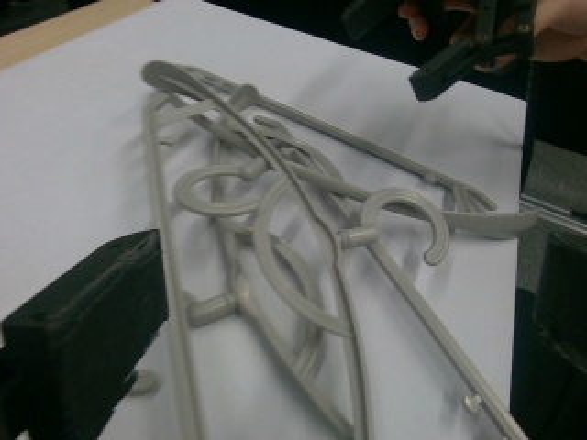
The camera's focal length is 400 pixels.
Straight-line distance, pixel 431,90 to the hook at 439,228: 4 inches.
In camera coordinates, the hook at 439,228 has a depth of 11 inches.
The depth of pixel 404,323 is 10 inches.
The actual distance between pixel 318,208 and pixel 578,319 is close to 10 inches.
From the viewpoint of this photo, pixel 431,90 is 10 inches away.
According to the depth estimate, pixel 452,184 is 14 inches from the camera.
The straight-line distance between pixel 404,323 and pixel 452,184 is 6 inches.
